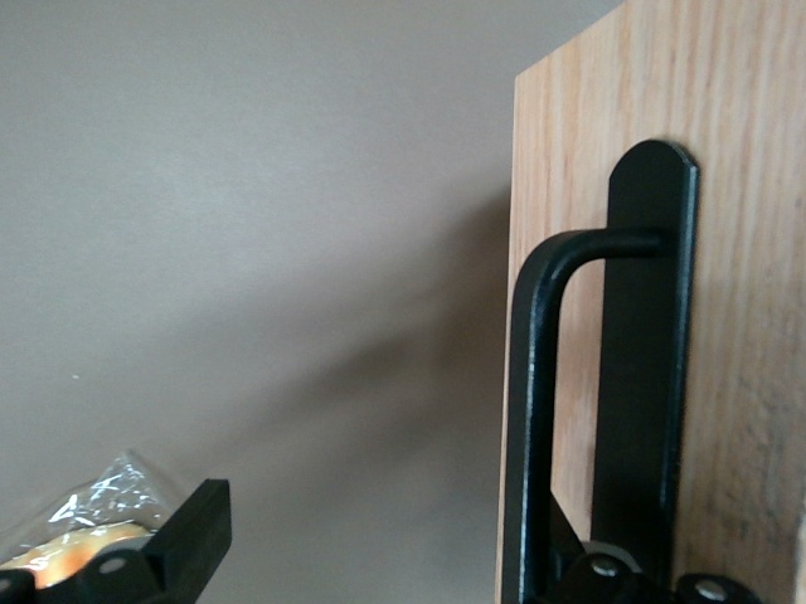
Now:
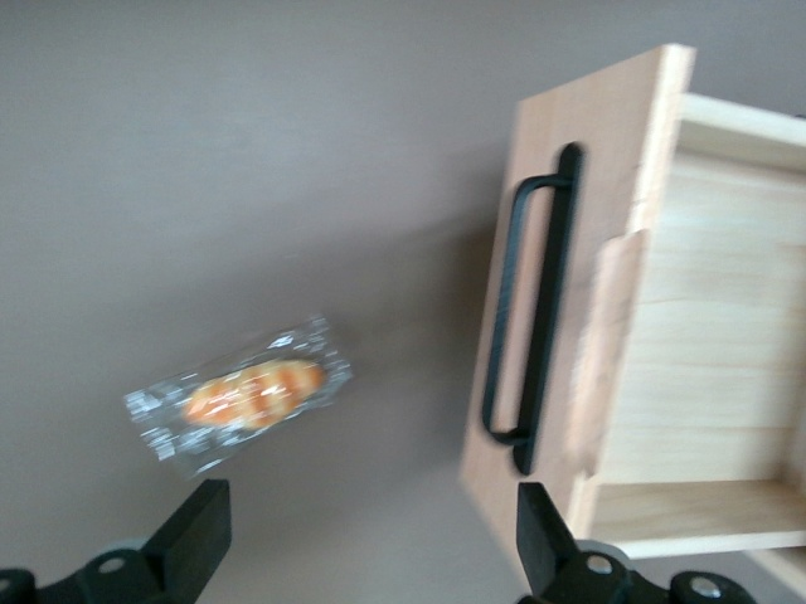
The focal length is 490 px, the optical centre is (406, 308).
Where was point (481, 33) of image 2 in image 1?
[316, 18]
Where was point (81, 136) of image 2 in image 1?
out of view
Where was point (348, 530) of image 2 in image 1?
out of view
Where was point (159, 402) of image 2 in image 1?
out of view
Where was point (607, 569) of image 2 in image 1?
on the gripper
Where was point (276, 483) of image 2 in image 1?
out of view
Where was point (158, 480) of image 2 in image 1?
out of view
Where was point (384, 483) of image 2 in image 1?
out of view
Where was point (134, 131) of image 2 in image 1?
out of view
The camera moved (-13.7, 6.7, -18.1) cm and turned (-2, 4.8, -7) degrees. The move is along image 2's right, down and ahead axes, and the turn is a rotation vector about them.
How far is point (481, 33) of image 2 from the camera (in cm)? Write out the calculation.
Same point in image 1: (316, 18)
Lens distortion: small
With the camera's turn undone = (316, 18) rotated by (2, -4.8, 7) degrees = (309, -22)
Parallax in x = 309 - 481 = -172 px
Pixels from centre = 309 - 406 = -97 px
Depth = (focal length · move right - pixels from centre · move ahead) / parallax = (490 · (-13.7) - (-97) · (-18.1)) / (-172) = (-6713 - 1755.7) / (-172) = -8468.7 / (-172) = 49.2 cm
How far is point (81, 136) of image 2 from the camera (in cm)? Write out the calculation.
Same point in image 1: out of view, so can't triangulate
Estimated depth ≈ 42.1 cm
